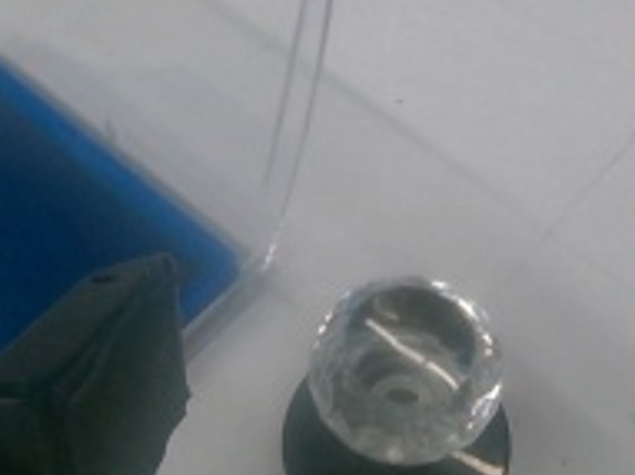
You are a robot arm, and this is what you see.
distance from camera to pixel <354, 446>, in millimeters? 125 millimeters.
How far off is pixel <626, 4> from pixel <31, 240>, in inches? Looks like 8.8 inches.
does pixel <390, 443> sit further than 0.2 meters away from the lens no
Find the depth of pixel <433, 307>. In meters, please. Depth: 0.125 meters.
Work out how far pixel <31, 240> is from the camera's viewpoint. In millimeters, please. Close to 209 millimeters.
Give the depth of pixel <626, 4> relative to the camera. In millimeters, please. Roughly 267 millimeters.
